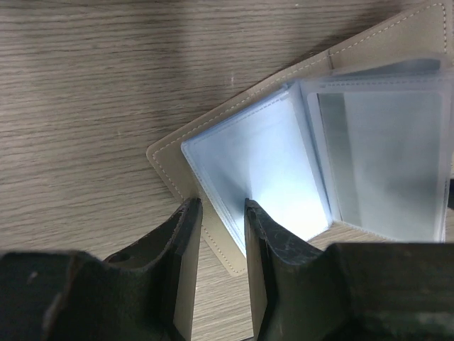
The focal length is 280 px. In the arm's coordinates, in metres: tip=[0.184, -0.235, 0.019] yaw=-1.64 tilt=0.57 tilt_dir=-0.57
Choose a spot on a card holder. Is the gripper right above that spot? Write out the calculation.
Card holder: pixel (421, 30)
Spot straight below the gripper: (219, 203)
Gap right in the picture ≈ 0.115 m
Gap up in the picture ≈ 0.089 m
Picture right, in the arm's axes = (cos(yaw), sin(yaw)) = (cos(-1.64), sin(-1.64)) = (-0.069, -0.998)
Picture up, in the arm's axes = (-sin(yaw), cos(yaw)) = (0.998, -0.069)
Move = gap right × picture right + gap up × picture up = 0.115 × (-0.069, -0.998) + 0.089 × (0.998, -0.069) = (0.081, -0.121) m
Target = tip + move = (0.184, -0.235) + (0.081, -0.121) = (0.265, -0.356) m
Distance to move = √(0.081² + (-0.121)²) = 0.146 m
Lined up (within 0.02 m)? 0.146 ≥ 0.02, so no
